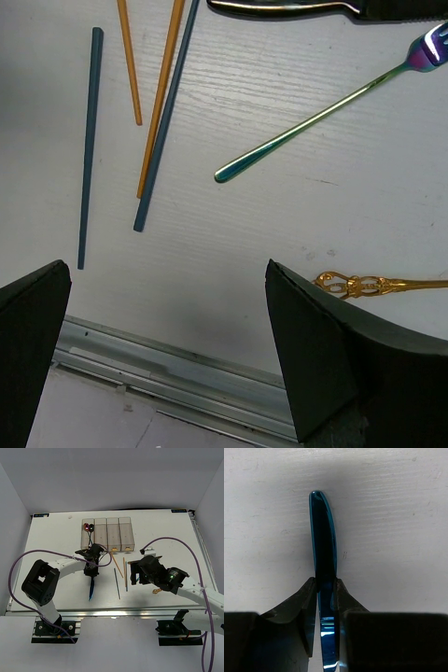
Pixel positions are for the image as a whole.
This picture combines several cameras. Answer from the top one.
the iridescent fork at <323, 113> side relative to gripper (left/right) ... right
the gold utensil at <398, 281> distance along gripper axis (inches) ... 2
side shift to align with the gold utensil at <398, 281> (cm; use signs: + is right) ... 16
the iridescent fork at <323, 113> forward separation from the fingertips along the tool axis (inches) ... 6
